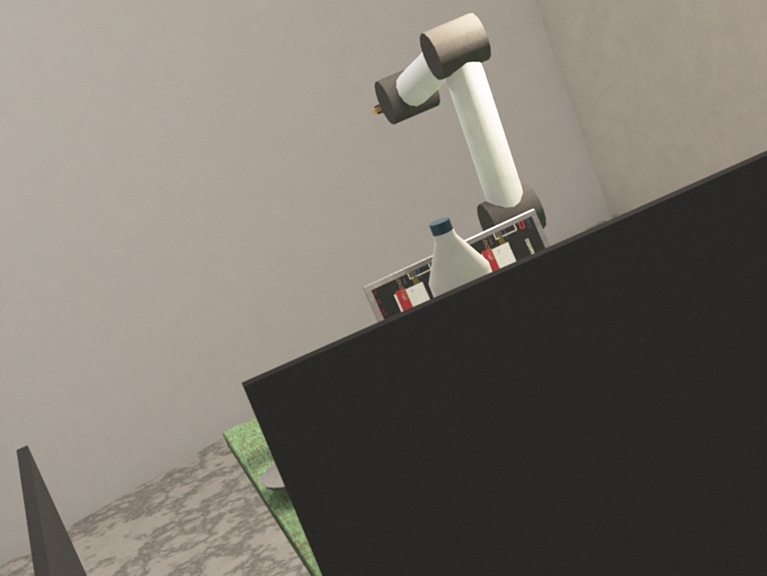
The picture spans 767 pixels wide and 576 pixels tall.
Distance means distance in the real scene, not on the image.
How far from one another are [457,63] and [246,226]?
2913 millimetres

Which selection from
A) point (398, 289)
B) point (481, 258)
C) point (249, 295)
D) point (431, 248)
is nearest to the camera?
point (481, 258)

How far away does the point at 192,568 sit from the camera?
4490mm

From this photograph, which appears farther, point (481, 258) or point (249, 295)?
point (249, 295)

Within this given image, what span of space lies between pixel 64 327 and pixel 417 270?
276.2 centimetres

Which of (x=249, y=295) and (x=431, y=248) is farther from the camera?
(x=431, y=248)

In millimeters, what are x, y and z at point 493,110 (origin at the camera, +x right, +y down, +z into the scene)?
(178, -287, 2749)

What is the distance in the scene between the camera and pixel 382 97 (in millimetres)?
2947

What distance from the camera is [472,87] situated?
8.926 feet

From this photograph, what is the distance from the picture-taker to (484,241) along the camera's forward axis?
2683 millimetres

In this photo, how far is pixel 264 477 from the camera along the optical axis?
8.186 feet

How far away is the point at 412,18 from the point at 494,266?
10.942 feet

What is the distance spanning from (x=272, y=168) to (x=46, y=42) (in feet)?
2.829

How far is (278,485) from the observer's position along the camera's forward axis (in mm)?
2489

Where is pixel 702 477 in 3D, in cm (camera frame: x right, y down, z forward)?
(36.6, 21.7, 194.4)

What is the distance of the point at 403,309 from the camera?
2.646 metres

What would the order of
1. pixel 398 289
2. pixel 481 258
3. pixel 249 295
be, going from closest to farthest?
pixel 481 258, pixel 398 289, pixel 249 295

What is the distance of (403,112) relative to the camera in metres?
2.925

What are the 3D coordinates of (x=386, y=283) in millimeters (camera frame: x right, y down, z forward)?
(4, -6, 2641)

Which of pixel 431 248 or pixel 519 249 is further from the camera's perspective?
pixel 431 248

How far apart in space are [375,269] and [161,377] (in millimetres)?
875

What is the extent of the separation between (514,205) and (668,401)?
91.7 cm

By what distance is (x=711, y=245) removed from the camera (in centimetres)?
190.3
